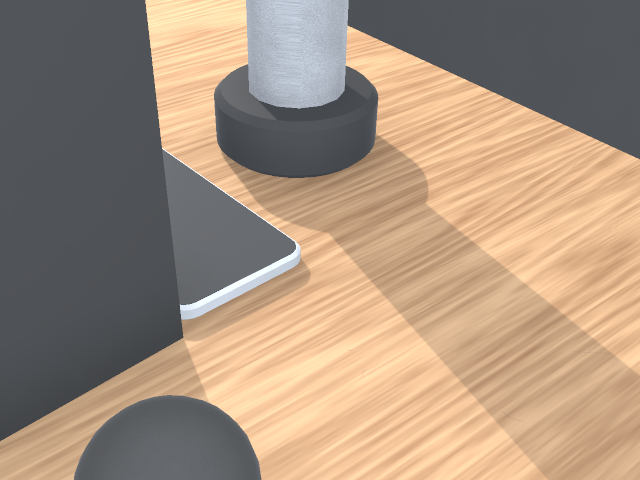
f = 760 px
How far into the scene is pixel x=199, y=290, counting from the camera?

33.1 centimetres

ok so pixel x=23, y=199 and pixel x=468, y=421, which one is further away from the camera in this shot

pixel x=468, y=421

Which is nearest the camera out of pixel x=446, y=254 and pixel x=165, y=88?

pixel x=446, y=254

